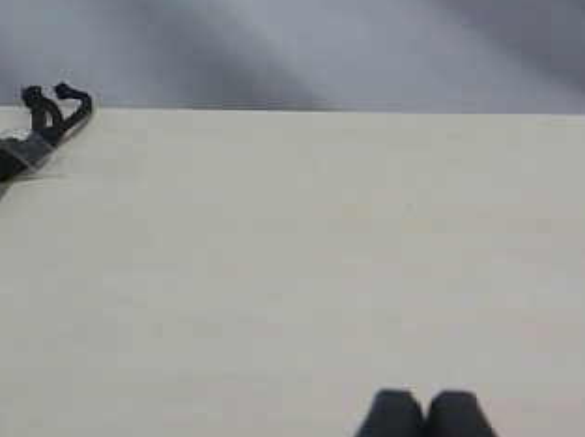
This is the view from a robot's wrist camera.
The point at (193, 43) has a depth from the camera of 0.972 meters.
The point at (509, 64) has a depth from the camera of 0.945 meters.
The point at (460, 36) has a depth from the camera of 0.940 meters.
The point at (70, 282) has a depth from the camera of 0.520 meters.
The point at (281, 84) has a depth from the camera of 0.988 meters.
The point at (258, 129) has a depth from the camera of 0.684 meters.
